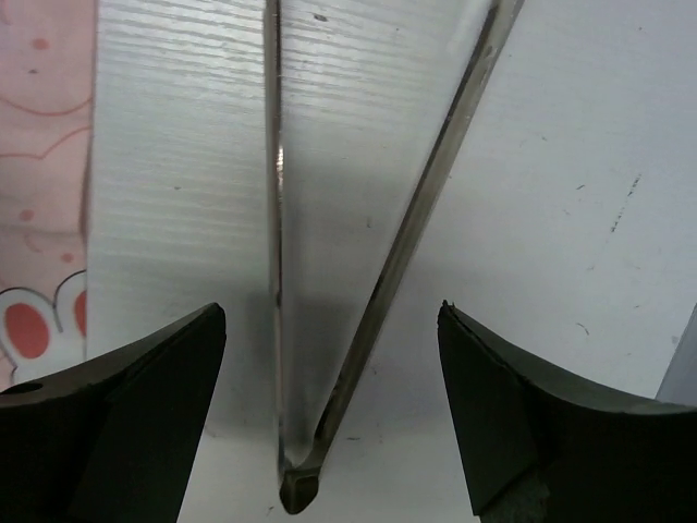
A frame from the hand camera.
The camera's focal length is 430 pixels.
point (625, 143) depth value ... 17.0 centimeters
point (97, 393) depth value ... 7.5 centimeters
point (640, 402) depth value ... 6.9 centimeters
point (496, 490) depth value ... 9.2 centimeters
point (567, 180) depth value ... 17.2 centimeters
point (283, 28) depth value ... 14.5 centimeters
